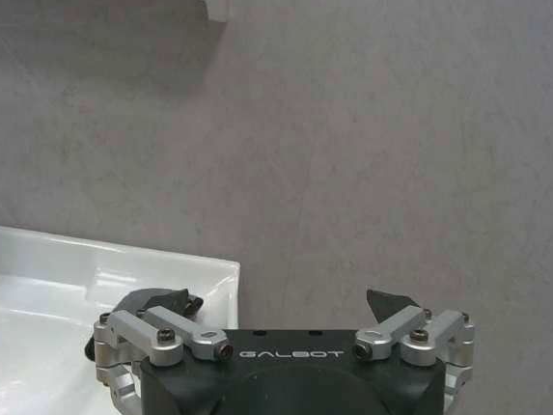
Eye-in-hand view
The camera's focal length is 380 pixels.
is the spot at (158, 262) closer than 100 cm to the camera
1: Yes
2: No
1

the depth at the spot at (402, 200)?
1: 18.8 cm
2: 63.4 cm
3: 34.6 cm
2

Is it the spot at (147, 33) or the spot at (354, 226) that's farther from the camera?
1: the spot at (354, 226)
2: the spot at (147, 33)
1

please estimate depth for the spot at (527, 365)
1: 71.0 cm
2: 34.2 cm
1

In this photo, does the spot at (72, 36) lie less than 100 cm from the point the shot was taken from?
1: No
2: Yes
2

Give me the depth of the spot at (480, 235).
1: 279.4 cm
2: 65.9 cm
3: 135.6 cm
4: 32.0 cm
2

